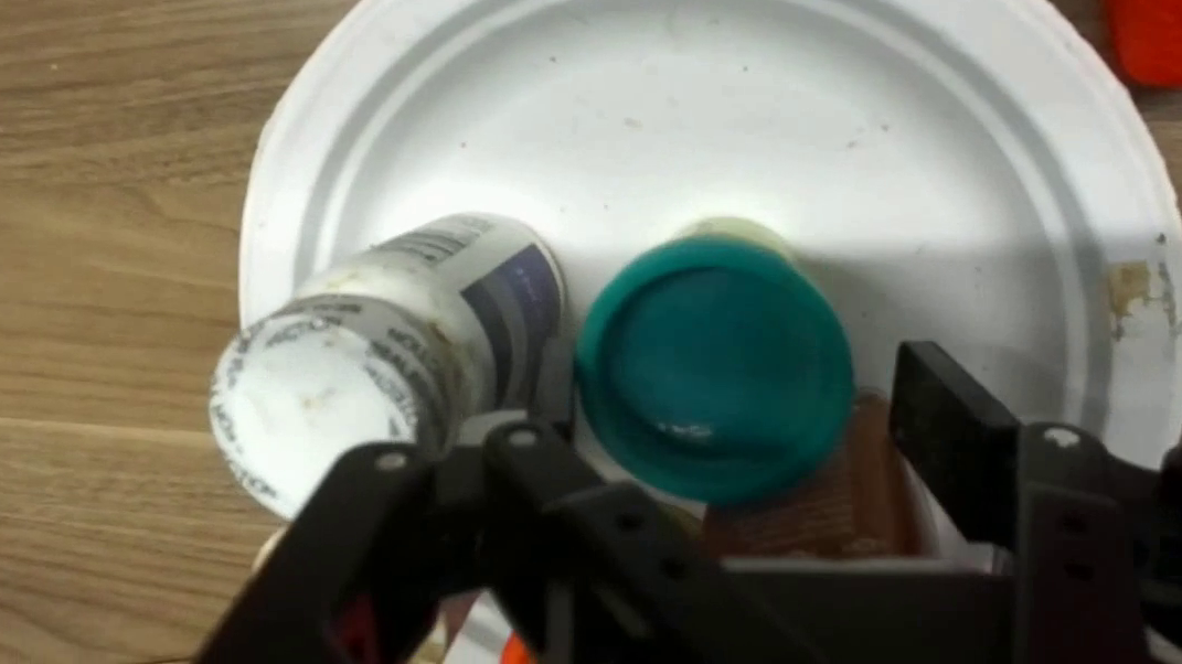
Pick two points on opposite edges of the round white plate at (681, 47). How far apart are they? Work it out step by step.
Actual size ~ 18.5 cm
Edge pixels: (305, 66), (1174, 203)
Size in the image = sqrt((1174 - 305)**2 + (203 - 66)**2) = 880 px
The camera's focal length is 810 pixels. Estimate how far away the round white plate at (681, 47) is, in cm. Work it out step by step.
Distance from the camera = focal length * actual size / size in the image = 810 * 18.5 / 880 = 17.0 cm
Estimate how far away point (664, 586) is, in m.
0.084
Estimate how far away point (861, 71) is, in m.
0.174
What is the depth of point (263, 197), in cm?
20.1
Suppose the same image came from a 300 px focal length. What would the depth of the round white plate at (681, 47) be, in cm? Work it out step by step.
Distance from the camera = focal length * actual size / size in the image = 300 * 18.5 / 880 = 6.3 cm
